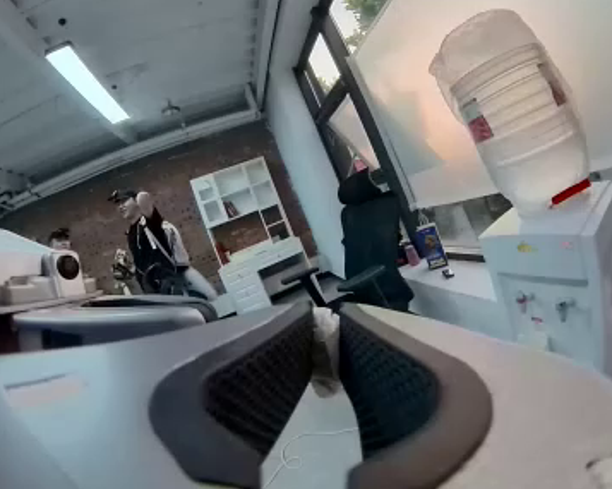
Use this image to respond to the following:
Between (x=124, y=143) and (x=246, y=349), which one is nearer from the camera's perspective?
(x=246, y=349)

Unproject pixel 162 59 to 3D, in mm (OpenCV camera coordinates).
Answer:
(-1348, -1571, 1796)

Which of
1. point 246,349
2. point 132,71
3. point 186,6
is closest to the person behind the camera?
point 246,349

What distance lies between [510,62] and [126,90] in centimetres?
295.6

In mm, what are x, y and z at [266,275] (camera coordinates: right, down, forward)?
(-463, 369, 3126)

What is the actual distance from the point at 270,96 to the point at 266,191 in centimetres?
117.6

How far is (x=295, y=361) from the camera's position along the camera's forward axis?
105mm

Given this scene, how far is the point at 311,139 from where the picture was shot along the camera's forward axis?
8.366 feet

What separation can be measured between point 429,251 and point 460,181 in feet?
1.55

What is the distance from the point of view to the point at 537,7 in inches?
17.88

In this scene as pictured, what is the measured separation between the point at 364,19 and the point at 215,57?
5.210 ft

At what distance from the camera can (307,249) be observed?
11.167 feet

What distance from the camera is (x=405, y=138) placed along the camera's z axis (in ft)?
4.93

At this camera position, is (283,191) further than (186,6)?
Yes

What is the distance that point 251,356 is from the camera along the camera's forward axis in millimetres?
77

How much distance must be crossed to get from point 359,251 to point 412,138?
0.78 m

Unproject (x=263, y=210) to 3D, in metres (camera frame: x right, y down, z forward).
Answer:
(-0.541, -0.419, 3.241)

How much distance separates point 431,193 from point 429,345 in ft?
5.54

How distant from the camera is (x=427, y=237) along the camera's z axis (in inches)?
59.31

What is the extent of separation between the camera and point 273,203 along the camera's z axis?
3242mm

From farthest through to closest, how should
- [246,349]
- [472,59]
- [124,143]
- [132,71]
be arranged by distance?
[124,143] → [132,71] → [472,59] → [246,349]

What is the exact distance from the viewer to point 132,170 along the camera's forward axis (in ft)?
9.60
